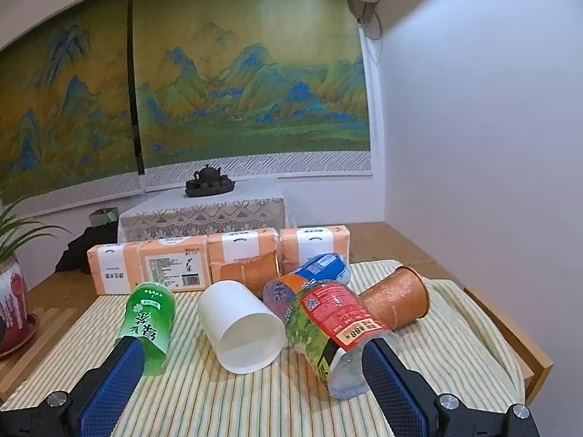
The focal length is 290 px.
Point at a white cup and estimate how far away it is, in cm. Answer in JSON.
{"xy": [243, 330], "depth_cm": 28.2}
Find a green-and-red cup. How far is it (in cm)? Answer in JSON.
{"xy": [332, 331], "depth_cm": 23.3}
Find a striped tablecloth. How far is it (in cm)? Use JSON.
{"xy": [232, 425], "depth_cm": 23.0}
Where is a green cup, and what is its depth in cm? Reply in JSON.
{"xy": [150, 324], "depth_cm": 29.3}
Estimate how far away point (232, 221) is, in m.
1.138
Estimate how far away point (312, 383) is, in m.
0.271
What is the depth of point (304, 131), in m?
1.645
